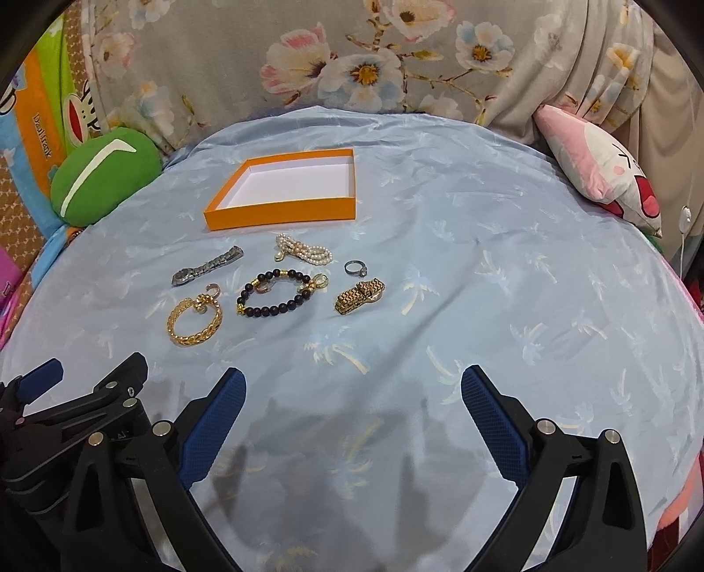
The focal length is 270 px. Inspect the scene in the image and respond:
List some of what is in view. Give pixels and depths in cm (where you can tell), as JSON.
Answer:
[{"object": "gold link watch", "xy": [361, 297], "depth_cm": 23.5}, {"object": "small silver ring", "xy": [356, 266]}]

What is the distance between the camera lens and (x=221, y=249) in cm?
30.4

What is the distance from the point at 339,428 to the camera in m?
0.163

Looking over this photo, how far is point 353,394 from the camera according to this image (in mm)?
181

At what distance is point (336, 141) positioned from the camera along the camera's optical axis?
1.755ft

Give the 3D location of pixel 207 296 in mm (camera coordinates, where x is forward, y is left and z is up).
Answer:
(245, 146, -1)

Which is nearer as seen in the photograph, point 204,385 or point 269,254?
point 204,385

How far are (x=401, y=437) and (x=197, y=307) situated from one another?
0.218 metres

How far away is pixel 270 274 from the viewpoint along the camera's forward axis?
0.256 m

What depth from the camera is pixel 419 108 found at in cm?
59.9

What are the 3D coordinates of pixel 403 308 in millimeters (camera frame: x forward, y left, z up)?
(233, -43, -11)

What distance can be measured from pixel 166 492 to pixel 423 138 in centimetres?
65.1

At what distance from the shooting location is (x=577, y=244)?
30.8 centimetres

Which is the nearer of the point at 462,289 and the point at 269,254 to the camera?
the point at 462,289

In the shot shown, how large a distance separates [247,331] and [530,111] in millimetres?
836

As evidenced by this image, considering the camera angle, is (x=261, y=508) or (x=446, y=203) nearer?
(x=261, y=508)

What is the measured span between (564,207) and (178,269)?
0.647 m

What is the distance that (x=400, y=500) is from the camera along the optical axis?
0.421ft
